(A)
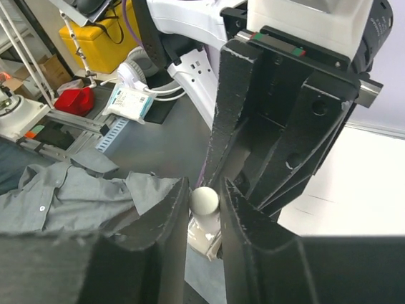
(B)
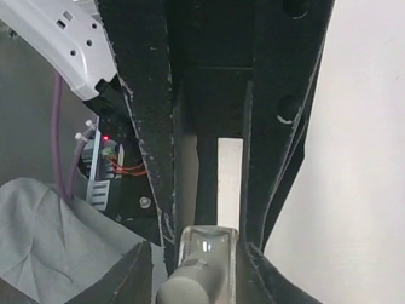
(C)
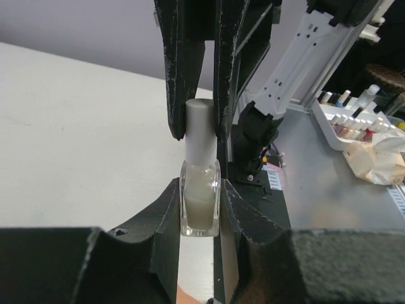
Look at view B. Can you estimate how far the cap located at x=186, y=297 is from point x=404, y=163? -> About 44.8 cm
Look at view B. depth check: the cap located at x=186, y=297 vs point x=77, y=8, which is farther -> Point x=77, y=8
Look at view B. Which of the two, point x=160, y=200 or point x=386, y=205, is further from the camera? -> Point x=386, y=205
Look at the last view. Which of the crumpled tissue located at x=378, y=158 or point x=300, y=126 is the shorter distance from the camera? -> The crumpled tissue located at x=378, y=158
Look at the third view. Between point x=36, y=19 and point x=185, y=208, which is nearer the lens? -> Point x=185, y=208
